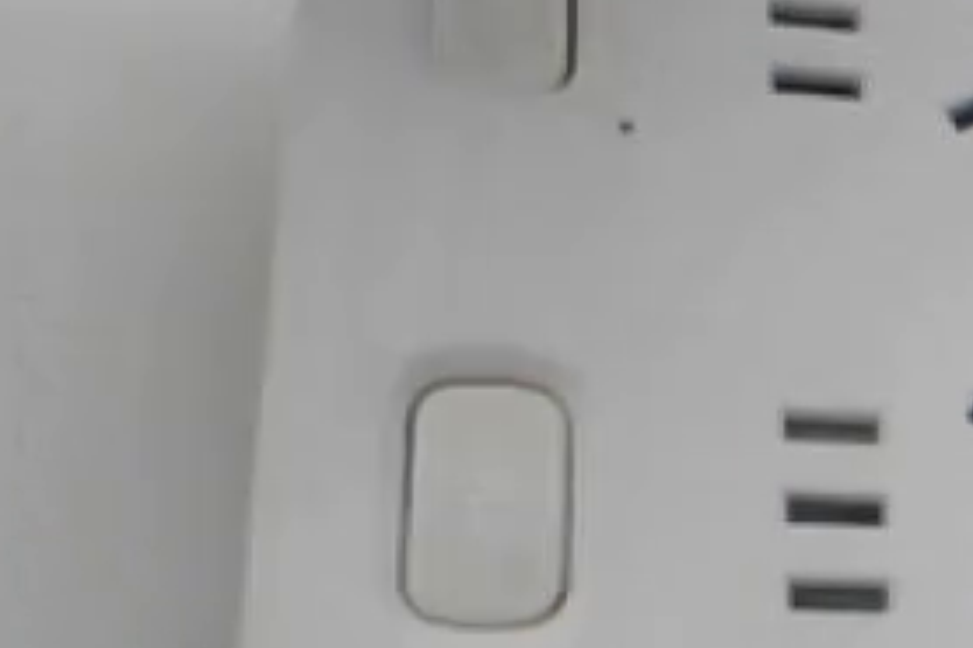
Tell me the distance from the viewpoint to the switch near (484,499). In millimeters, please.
It's about 108 millimeters away.
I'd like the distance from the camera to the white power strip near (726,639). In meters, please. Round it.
0.11 meters from the camera.
